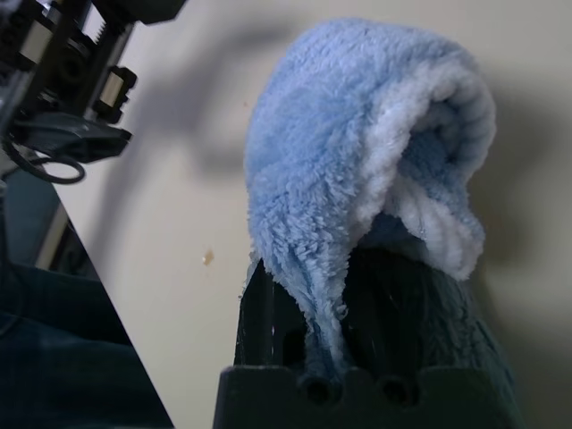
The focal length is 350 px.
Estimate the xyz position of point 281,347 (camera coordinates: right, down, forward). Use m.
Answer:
(0.000, 0.028, 0.074)

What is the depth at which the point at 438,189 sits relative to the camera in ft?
0.302

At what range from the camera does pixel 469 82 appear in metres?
0.079

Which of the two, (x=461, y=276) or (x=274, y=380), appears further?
(x=461, y=276)

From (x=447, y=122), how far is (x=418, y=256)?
37mm

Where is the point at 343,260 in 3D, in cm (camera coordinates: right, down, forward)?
(1.4, 1.1, 8.0)

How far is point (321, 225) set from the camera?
0.077m

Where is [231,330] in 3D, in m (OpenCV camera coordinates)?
(-0.026, 0.061, 0.186)

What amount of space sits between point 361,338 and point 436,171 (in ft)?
0.162

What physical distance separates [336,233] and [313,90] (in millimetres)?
34

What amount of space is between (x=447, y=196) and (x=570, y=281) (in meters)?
0.042

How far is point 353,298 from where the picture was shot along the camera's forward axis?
8.3cm

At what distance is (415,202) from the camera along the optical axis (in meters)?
0.088

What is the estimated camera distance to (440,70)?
0.077 metres

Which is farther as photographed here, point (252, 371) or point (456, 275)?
point (456, 275)

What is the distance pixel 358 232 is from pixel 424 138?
0.034 metres

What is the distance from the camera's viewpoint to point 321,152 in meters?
0.077

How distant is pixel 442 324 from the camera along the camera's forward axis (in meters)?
0.095

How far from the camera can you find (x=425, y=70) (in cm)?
7.7

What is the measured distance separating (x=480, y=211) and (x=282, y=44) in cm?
15.0
